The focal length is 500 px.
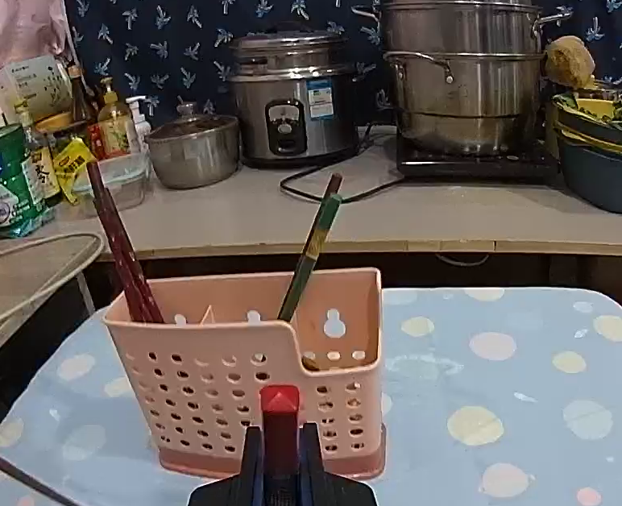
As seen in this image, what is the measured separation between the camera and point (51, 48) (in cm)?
114.8

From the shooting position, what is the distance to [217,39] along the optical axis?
113.6 cm

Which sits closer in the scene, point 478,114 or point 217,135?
point 478,114

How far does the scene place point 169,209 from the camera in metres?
0.84

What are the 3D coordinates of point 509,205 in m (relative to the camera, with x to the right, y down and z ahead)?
(0.300, -0.077, 0.716)

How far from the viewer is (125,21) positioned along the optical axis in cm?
113.5

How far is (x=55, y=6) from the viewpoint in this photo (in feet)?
3.54

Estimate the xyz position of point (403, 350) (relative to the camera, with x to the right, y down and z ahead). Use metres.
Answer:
(0.092, 0.095, 0.483)

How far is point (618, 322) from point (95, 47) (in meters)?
1.31

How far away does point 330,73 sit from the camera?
2.918ft

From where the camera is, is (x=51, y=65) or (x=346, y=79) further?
(x=51, y=65)

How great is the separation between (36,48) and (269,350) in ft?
3.92

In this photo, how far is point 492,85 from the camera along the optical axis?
2.387ft

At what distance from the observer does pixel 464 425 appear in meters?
0.38

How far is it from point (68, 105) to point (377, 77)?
78.6cm

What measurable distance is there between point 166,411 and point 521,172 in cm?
68.0

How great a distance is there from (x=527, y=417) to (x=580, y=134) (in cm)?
48.8

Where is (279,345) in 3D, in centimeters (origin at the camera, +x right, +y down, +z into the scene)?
(-1.9, 5.5, 29.7)

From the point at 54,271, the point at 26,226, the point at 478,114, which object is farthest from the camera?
the point at 26,226

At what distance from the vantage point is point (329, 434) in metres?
0.34

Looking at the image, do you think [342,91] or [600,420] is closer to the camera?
[600,420]

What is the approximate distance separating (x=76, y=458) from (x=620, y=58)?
118.0 centimetres

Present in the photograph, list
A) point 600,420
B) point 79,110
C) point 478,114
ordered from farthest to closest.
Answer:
point 79,110, point 478,114, point 600,420
